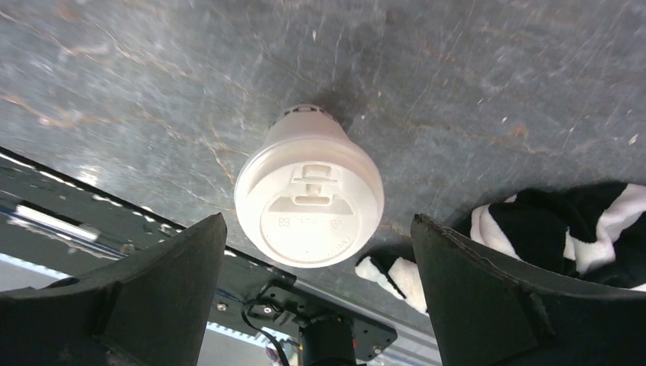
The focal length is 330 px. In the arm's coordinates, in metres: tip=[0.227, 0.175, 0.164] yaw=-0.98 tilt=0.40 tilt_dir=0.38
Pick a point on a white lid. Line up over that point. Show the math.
White lid: pixel (308, 196)
Spot straight below the gripper: (313, 185)
Offset right in the image ≈ -0.003 m
Offset up in the image ≈ -0.008 m
Image right, in the arm's axes = (cos(yaw), sin(yaw)) = (cos(-0.98), sin(-0.98)) = (0.557, -0.830)
Image up, in the arm's axes = (-sin(yaw), cos(yaw)) = (0.830, 0.557)
Move = offset right × image right + offset up × image up = -0.003 × (0.557, -0.830) + (-0.008) × (0.830, 0.557) = (-0.008, -0.002) m
New position = tip + move = (0.227, 0.175) + (-0.008, -0.002) = (0.219, 0.173) m
Length of the move = √((-0.008)² + (-0.002)²) = 0.008 m
Lined up before the move (within 0.02 m)? 0.008 < 0.02, so yes
